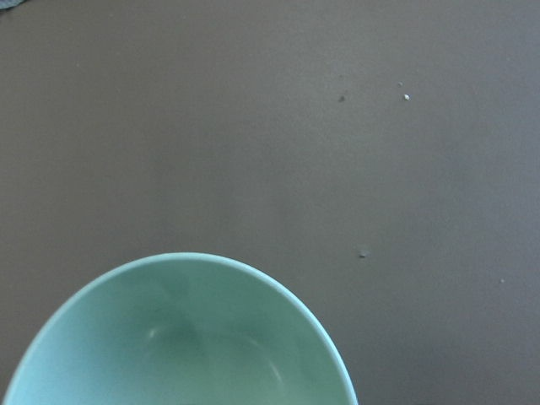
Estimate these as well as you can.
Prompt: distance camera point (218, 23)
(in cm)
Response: 26 cm

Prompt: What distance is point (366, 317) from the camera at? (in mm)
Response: 191 mm

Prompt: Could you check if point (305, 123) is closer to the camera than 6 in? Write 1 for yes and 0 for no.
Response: 0

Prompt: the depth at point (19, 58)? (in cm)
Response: 28 cm

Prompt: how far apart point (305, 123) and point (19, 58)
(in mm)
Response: 212 mm

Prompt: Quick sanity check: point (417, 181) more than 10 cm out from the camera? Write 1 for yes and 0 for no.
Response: 1

